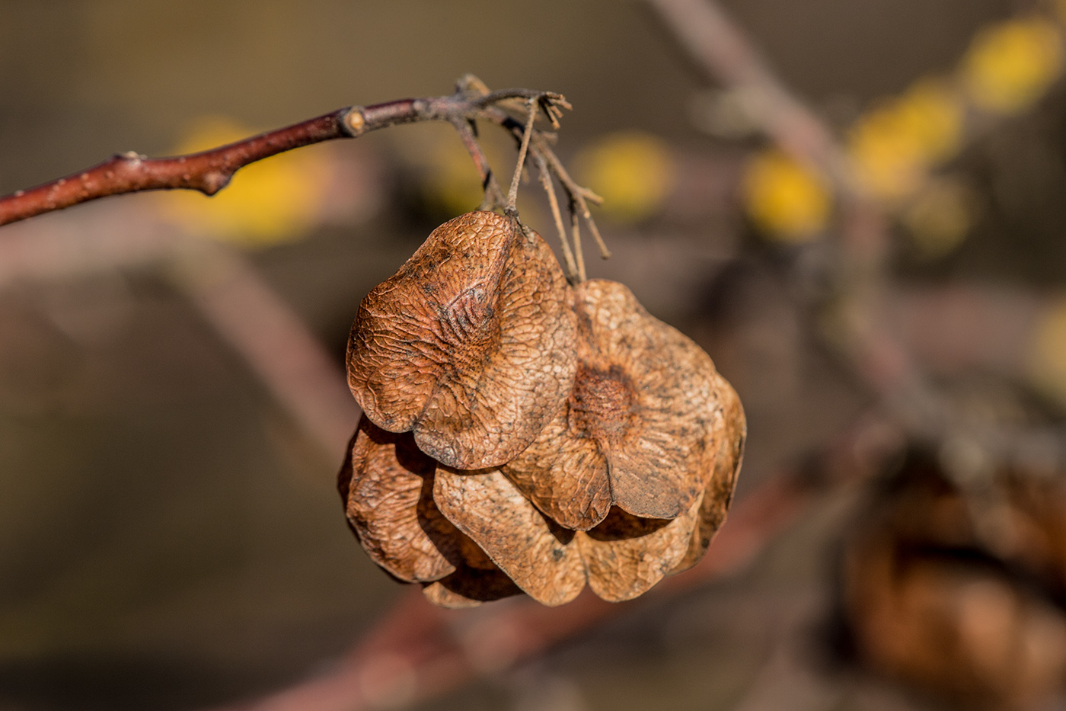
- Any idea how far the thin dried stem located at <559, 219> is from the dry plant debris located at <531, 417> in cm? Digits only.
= 1.9
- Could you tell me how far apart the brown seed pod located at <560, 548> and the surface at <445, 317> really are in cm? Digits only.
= 2.7
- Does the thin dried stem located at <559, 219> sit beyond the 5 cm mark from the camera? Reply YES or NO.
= YES
